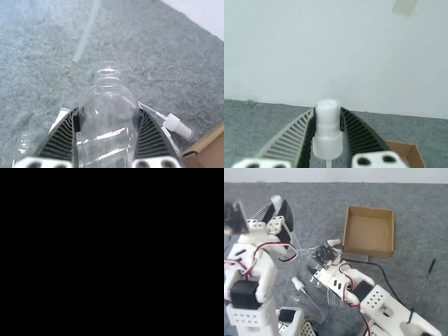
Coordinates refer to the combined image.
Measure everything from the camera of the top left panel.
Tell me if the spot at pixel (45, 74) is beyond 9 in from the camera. yep
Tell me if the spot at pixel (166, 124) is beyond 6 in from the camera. yep
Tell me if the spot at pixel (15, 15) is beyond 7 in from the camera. yep
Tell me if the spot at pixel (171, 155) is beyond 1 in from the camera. yep
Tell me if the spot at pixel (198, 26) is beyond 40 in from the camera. nope
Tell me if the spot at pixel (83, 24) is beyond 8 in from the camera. yep
